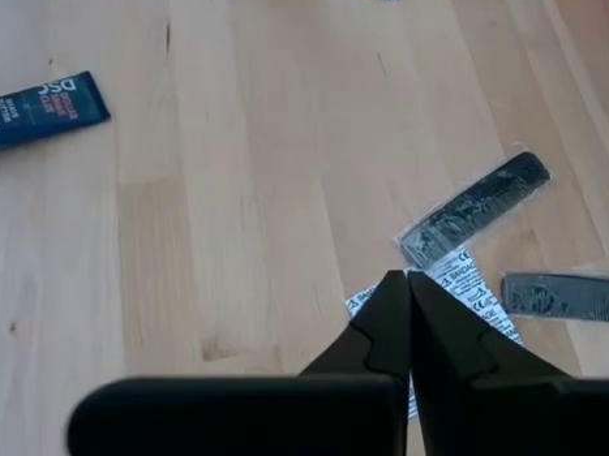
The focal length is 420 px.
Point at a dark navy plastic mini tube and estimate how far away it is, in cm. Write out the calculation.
Location: (60, 106)
Edge pixels: (19, 91), (32, 138)
Size in the image = sqrt((32 - 19)^2 + (138 - 91)^2) = 49 px
Actual size: about 3.4 cm
Depth = focal length * actual size / size in the image = 420 * 3.4 / 49 = 29.1 cm
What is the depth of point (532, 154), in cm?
32.2
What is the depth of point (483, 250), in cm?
29.5
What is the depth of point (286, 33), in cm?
34.4
